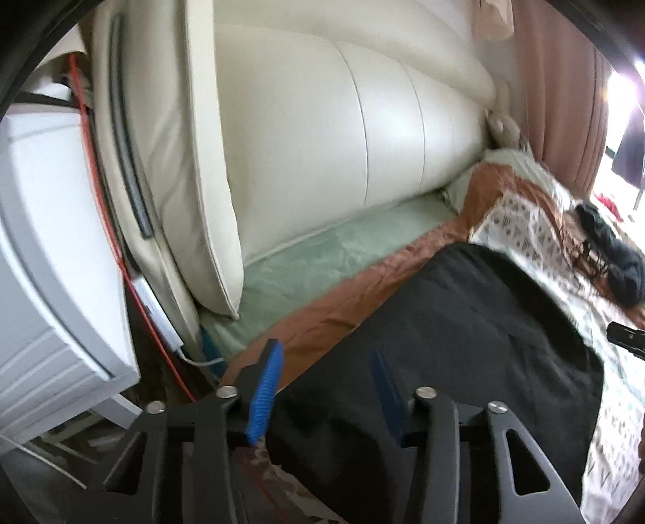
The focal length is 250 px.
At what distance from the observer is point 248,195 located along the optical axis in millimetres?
299

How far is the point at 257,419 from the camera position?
0.073m

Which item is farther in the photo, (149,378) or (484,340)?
(149,378)

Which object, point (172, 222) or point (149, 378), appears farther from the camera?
point (149, 378)

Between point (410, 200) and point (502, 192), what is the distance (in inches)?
12.14

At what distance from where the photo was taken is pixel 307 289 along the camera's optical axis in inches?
14.81

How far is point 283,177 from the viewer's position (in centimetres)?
31.6

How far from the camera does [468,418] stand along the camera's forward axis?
0.209ft

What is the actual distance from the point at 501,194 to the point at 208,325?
2.639ft

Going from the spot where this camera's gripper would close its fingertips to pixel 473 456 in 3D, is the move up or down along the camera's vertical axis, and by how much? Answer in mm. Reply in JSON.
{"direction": "down", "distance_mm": 24}

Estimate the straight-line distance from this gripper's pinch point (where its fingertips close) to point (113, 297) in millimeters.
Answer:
159

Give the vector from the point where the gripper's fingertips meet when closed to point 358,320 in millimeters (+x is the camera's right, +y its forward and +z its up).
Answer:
(47, 197, -18)

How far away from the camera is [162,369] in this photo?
1.438 ft

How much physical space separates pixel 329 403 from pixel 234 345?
0.186 m

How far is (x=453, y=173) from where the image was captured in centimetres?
67.6

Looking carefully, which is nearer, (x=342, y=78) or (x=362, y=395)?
(x=362, y=395)

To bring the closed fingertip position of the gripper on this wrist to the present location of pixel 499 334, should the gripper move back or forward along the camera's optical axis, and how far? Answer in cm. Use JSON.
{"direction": "forward", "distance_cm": 6.1}

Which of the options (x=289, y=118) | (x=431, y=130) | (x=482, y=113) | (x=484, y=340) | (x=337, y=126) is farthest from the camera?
(x=482, y=113)

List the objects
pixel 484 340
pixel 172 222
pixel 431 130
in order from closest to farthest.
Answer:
pixel 484 340 < pixel 172 222 < pixel 431 130

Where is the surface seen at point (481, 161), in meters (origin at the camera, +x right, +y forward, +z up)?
(0.608, 0.736, 0.460)

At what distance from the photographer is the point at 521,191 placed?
0.570 metres

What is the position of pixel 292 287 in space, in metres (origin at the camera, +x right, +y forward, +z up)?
(-0.047, 0.375, -0.009)

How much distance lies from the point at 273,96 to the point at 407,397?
1.108 ft

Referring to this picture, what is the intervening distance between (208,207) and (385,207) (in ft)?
1.484

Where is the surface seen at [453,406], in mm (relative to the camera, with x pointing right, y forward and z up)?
(43, 67, -42)

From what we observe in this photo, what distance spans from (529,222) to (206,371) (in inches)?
32.44

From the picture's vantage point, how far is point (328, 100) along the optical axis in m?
0.292
